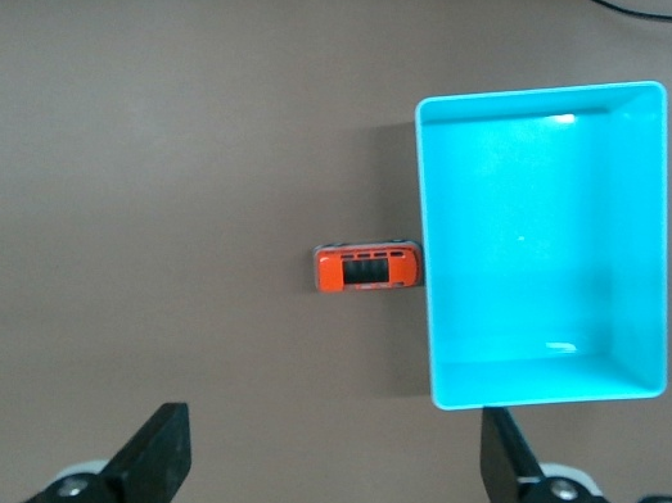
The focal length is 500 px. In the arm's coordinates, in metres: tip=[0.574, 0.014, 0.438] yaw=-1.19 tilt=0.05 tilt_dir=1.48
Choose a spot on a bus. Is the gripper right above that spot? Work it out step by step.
Bus: at (366, 270)
Where the gripper would land: (375, 257)
Offset right in the image ≈ -0.009 m
Offset up in the image ≈ -0.014 m
Image right, in the arm's axes = (cos(yaw), sin(yaw)) = (cos(-1.19), sin(-1.19)) = (0.372, -0.928)
Image up, in the arm's axes = (-sin(yaw), cos(yaw)) = (0.928, 0.372)
Move = offset right * image right + offset up * image up = -0.009 * (0.372, -0.928) + (-0.014) * (0.928, 0.372) = (-0.016, 0.003) m
New position = tip + move = (0.574, 0.014) + (-0.016, 0.003) = (0.558, 0.017) m
Length of the move = sqrt((-0.016)^2 + 0.003^2) = 0.016 m
Lined up (within 0.02 m)? 0.016 < 0.02, so yes
